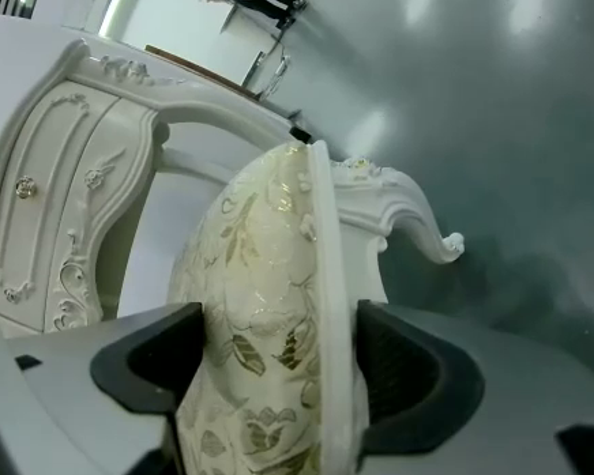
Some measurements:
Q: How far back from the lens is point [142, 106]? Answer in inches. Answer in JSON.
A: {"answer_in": 10}
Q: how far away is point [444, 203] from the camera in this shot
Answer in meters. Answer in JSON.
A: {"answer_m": 0.39}
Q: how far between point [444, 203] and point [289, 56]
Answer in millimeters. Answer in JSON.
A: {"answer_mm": 1909}
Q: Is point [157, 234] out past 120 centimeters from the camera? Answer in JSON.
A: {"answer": false}
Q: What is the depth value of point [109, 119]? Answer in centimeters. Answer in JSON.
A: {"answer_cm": 20}
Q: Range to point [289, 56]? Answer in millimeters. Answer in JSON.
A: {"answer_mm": 1430}
